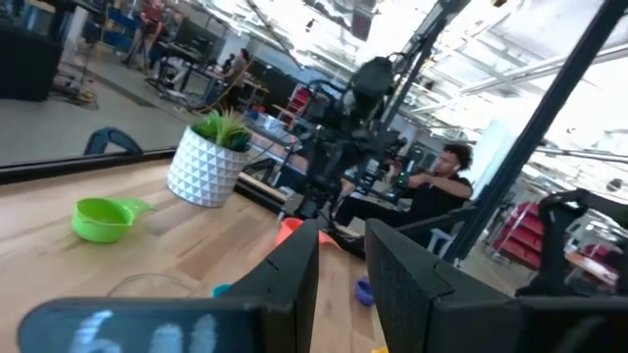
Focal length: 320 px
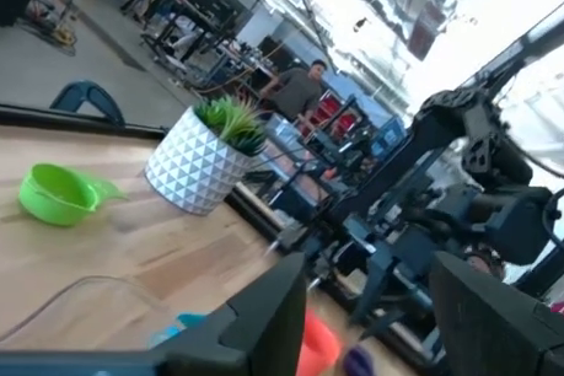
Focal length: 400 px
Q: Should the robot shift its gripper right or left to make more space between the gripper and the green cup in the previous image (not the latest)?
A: right
